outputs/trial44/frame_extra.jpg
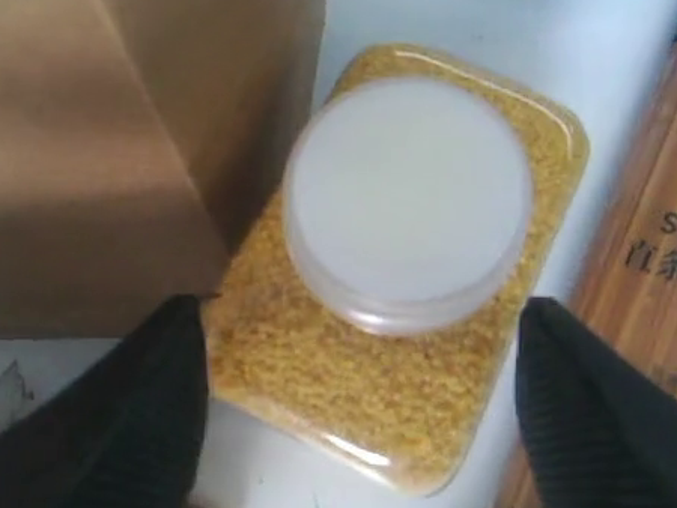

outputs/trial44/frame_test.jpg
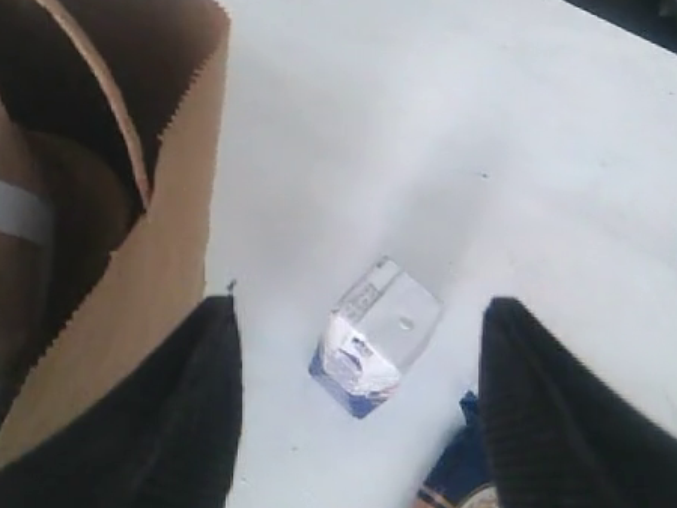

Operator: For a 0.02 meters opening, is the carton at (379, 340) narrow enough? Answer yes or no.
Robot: no
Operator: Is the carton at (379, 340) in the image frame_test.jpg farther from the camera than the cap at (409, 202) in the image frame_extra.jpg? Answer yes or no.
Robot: yes
